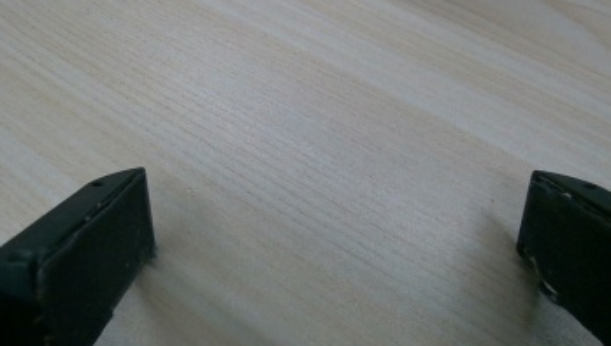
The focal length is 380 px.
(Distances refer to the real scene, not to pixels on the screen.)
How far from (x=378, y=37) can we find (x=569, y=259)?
0.087 meters

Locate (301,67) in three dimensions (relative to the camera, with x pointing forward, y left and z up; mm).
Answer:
(123, 1, 34)

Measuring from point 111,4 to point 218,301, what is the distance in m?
0.113

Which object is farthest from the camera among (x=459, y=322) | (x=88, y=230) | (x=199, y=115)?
(x=199, y=115)

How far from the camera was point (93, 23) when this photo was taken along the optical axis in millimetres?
131

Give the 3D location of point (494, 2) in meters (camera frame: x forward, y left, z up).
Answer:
(0.137, -0.069, 0.062)

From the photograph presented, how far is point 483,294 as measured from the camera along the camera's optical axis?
0.309 feet

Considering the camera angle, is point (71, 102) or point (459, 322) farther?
point (71, 102)

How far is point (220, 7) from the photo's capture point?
0.135 metres

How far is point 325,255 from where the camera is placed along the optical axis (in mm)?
98

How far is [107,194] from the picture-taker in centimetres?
6.8

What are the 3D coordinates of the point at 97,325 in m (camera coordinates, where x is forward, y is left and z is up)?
(0.065, 0.035, -0.026)

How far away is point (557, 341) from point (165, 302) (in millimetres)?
92

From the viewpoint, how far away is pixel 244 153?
4.33 inches

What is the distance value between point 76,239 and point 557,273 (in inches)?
3.46

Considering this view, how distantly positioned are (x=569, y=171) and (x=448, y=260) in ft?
0.152

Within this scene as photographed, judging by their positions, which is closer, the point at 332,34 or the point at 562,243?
the point at 562,243

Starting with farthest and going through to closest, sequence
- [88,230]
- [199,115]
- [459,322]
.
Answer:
[199,115], [459,322], [88,230]

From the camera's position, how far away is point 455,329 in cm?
9.1

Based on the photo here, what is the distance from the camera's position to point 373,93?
0.119 m

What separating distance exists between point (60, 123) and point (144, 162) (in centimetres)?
3.1

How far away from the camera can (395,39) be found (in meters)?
0.129
